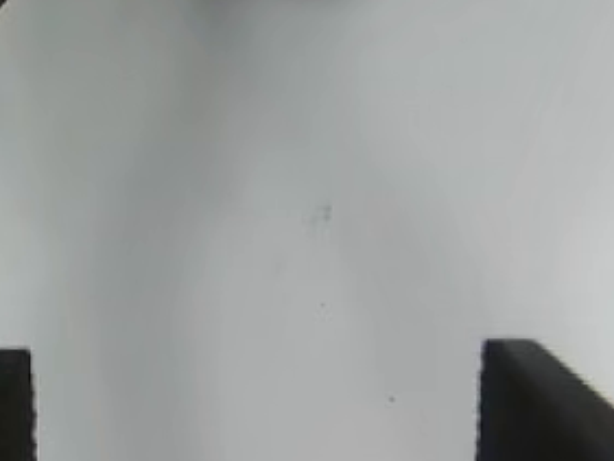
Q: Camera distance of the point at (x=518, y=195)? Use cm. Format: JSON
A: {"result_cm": 31}
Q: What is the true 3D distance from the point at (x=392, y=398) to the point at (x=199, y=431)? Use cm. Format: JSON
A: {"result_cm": 6}
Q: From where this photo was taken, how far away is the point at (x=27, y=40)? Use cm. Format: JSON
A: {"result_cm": 34}
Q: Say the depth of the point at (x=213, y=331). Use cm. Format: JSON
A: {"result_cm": 34}
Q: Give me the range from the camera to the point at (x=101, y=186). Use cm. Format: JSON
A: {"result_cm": 34}
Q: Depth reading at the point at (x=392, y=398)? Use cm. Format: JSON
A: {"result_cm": 33}
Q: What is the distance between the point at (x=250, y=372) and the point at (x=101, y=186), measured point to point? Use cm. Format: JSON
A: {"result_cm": 7}
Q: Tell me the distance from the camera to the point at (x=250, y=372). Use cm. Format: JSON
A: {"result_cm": 34}
